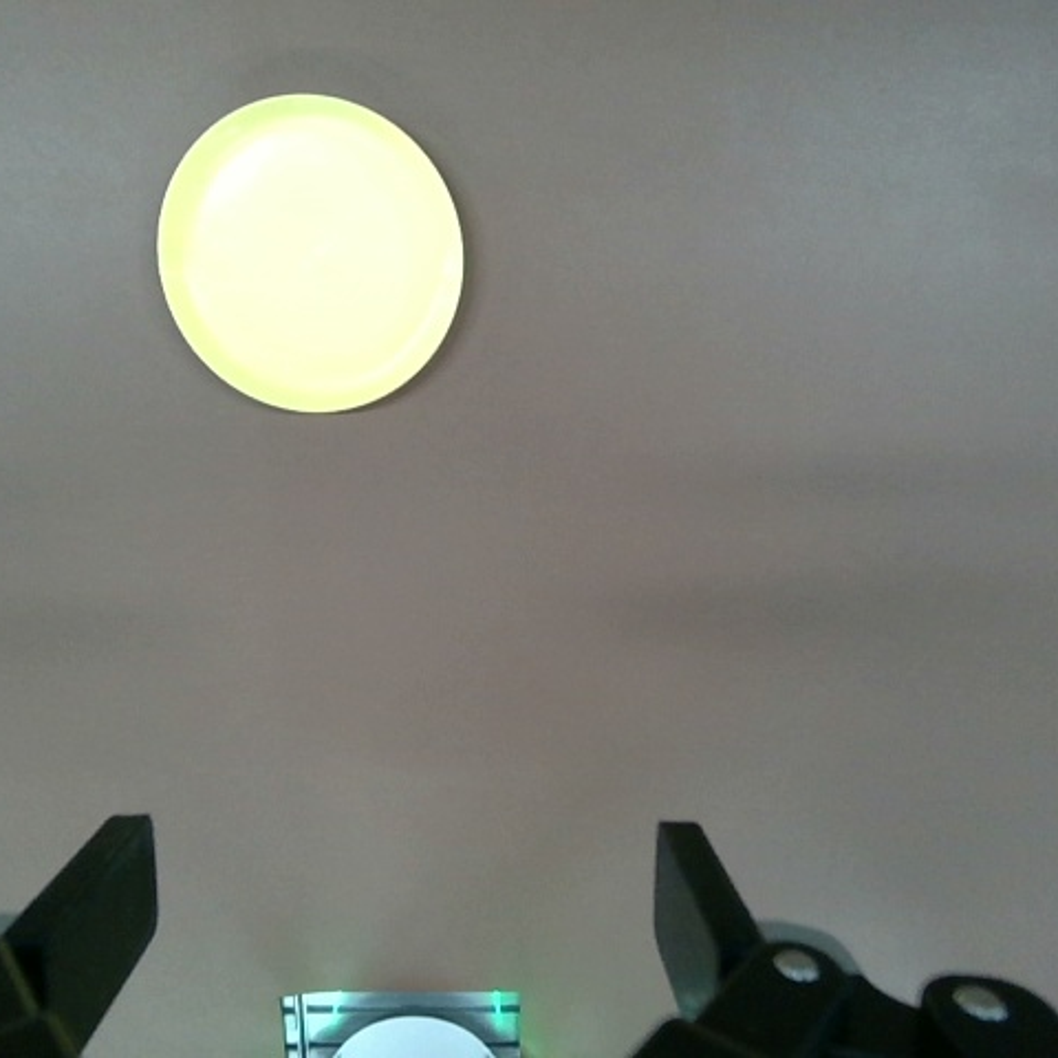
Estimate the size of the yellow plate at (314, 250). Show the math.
Actual span ~ 18.6 cm
Opposite edges: (310, 95), (310, 413)
Span in the image = 413 - 95 = 318 px
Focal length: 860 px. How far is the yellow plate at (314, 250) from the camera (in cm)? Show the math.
Distance from the camera = focal length * actual span / span in the image = 860 * 18.6 / 318 = 50.3 cm
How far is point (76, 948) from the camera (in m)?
0.119
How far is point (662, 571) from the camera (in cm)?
59.3
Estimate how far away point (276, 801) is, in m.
0.639
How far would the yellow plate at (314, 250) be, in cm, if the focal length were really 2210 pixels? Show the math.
Distance from the camera = focal length * actual span / span in the image = 2210 * 18.6 / 318 = 129.3 cm
